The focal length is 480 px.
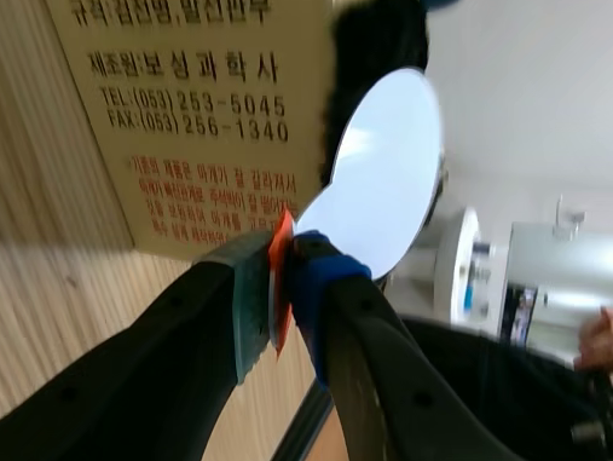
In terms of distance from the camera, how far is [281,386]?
0.387 meters

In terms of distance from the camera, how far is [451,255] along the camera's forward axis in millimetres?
2246

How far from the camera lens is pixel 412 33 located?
0.143 meters

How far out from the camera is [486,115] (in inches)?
71.30

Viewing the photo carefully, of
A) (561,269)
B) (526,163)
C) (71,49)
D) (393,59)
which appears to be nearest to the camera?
(393,59)

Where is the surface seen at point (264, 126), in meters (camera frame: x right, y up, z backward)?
(-0.013, 0.031, -0.145)

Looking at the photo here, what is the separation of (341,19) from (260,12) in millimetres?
22

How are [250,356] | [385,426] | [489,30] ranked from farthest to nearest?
[489,30] > [250,356] > [385,426]

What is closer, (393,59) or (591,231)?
(393,59)

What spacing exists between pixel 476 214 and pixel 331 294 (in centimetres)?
253.3

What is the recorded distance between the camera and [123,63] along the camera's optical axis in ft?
0.512

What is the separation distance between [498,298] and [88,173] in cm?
249.1

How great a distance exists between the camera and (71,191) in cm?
18.0

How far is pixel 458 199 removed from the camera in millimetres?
2500

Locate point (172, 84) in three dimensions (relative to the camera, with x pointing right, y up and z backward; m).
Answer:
(-0.042, 0.046, -0.152)

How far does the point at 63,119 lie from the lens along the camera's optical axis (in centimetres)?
17.1

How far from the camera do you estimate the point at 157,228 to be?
0.639 feet

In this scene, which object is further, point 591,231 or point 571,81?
point 591,231

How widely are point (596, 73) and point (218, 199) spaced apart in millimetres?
1635

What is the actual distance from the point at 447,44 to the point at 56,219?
5.038 ft

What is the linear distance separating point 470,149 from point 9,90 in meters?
2.118

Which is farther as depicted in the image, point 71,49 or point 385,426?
point 71,49

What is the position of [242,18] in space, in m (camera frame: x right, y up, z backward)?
(-0.017, 0.057, -0.129)
